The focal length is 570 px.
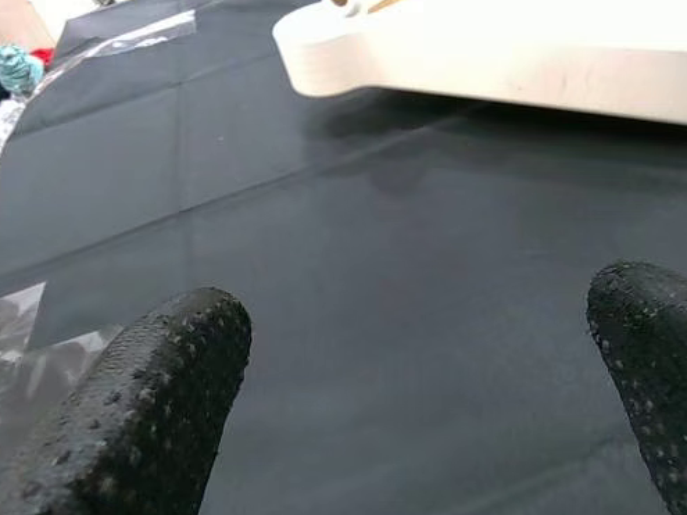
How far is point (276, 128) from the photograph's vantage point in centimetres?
33.1

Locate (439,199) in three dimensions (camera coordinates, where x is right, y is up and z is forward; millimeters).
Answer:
(41, 25, 242)

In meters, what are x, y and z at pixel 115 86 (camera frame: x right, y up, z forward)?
(-0.177, 0.134, 0.454)

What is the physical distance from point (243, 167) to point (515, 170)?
0.466 ft

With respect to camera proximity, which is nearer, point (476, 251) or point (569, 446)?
point (569, 446)

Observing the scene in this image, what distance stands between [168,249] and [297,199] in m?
0.064

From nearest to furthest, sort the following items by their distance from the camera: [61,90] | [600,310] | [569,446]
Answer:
[600,310], [569,446], [61,90]

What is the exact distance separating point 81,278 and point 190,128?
0.130 m

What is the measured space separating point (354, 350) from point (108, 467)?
13.4 cm

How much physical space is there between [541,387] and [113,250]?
21.0 centimetres

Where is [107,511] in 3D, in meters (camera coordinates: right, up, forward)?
(-0.024, -0.026, 0.060)

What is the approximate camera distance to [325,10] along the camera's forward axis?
31.7 centimetres

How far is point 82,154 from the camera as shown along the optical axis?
0.376 metres

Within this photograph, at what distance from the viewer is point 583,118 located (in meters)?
0.263

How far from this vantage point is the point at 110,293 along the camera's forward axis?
0.256m

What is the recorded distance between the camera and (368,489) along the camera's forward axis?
15.4 centimetres

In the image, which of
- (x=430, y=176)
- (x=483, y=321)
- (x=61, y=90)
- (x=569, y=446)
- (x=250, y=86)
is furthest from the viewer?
(x=61, y=90)

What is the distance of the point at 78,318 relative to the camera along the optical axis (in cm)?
24.9

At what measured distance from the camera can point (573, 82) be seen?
235 mm

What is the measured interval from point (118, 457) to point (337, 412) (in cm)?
11.8

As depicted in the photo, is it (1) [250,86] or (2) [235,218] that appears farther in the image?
(1) [250,86]

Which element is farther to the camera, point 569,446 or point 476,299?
point 476,299

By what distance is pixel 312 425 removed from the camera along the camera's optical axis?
0.174 meters
